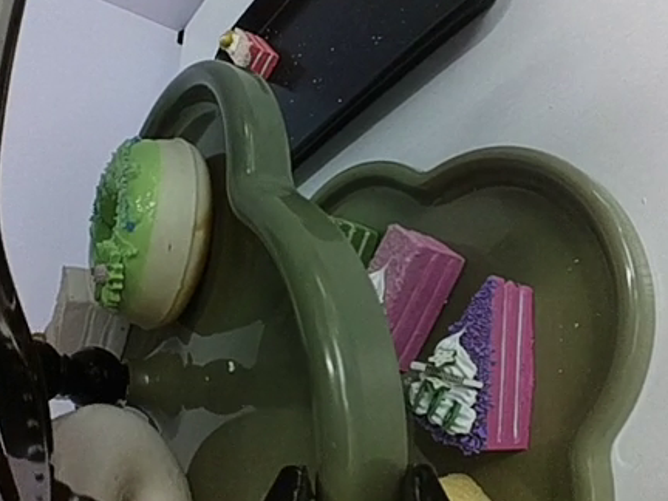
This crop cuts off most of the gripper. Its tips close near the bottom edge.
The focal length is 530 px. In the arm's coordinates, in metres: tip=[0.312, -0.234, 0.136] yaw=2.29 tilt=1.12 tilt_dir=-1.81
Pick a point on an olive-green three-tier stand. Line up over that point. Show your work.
Olive-green three-tier stand: pixel (331, 319)
Going straight down, the gripper lands at: (358, 489)
Error right in the image ≈ 0.001 m
Error up in the image ≈ 0.034 m
Image right, in the arm's axes = (cos(yaw), sin(yaw)) = (cos(2.29), sin(2.29)) = (-0.659, 0.752)
Image up, in the arm's axes = (-sin(yaw), cos(yaw)) = (-0.752, -0.659)
Move = error right * image right + error up * image up = 0.001 * (-0.659, 0.752) + 0.034 * (-0.752, -0.659) = (-0.026, -0.022) m
Goal = tip + move = (0.312, -0.234) + (-0.026, -0.022) = (0.286, -0.256) m
Distance to move = sqrt((-0.026)^2 + (-0.022)^2) = 0.034 m
Lined up before moving (within 0.02 m)? 0.034 >= 0.02, so no
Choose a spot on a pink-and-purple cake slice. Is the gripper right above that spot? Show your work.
Pink-and-purple cake slice: pixel (487, 367)
Going straight down, the gripper lands at: (358, 489)
Error right in the image ≈ -0.042 m, after correcting for the viewing angle (in raw pixels, the point is right of the landing spot)
Error up in the image ≈ 0.034 m
Image right, in the arm's axes = (cos(yaw), sin(yaw)) = (cos(2.29), sin(2.29)) = (-0.659, 0.752)
Image up, in the arm's axes = (-sin(yaw), cos(yaw)) = (-0.752, -0.659)
Move = error right * image right + error up * image up = -0.042 * (-0.659, 0.752) + 0.034 * (-0.752, -0.659) = (0.002, -0.054) m
Goal = tip + move = (0.312, -0.234) + (0.002, -0.054) = (0.314, -0.288) m
Distance to move = sqrt(0.002^2 + (-0.054)^2) = 0.054 m
Lined up (within 0.02 m)? 0.054 >= 0.02, so no
